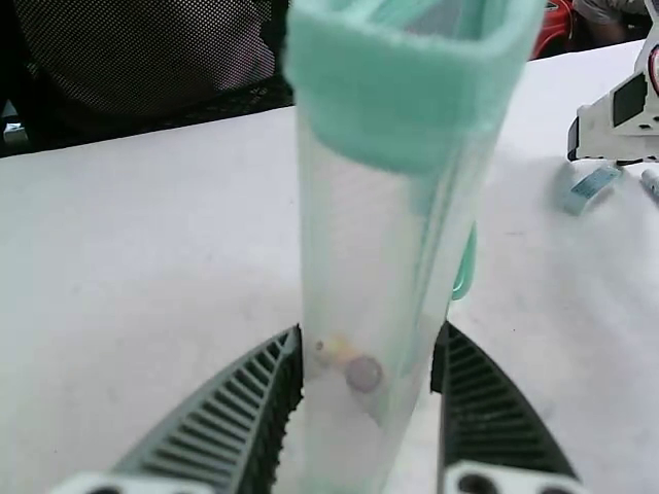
Please tell me whether the spot at (77, 387) or the spot at (253, 276) is farther from the camera.
The spot at (253, 276).
For the log: distance between the spot at (78, 29) and the spot at (253, 276)?
383mm.
Quick one: depth of the spot at (568, 320)?
267mm.
How far from the camera would you say the spot at (287, 472) is?
220mm.
Say which is nearer to the lens: the spot at (120, 321) or the spot at (78, 29).
The spot at (120, 321).
